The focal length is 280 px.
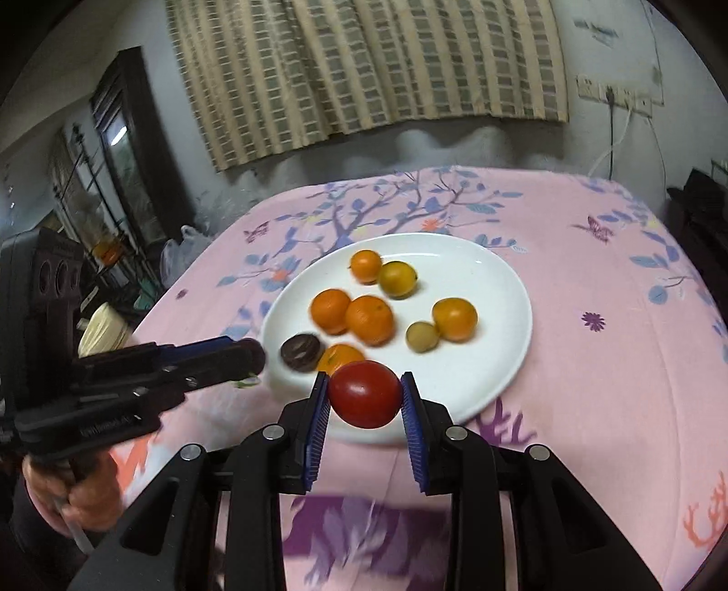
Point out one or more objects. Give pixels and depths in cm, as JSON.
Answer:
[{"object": "red tomato", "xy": [365, 394], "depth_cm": 10.5}]

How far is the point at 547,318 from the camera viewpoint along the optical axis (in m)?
0.23

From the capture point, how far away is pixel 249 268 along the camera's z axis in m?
0.43

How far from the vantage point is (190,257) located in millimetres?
1078

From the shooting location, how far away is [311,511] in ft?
0.54

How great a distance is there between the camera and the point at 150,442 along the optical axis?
0.23 meters

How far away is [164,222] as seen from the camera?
1216 millimetres

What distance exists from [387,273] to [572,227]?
11.54 inches

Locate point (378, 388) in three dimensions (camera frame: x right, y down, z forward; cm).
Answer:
(0.5, 3.0, 10.6)

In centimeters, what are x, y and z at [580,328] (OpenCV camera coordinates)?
(20.4, 1.7, 20.9)

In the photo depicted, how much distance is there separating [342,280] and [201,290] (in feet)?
0.89

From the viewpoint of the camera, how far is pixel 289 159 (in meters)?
1.03

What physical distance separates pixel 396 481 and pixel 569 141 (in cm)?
108.2

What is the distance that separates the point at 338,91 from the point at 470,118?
44.1 cm

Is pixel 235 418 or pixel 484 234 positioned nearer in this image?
pixel 235 418

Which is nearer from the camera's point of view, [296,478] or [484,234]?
[296,478]

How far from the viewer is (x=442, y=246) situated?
0.32 m

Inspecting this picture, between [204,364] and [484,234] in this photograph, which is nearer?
[204,364]
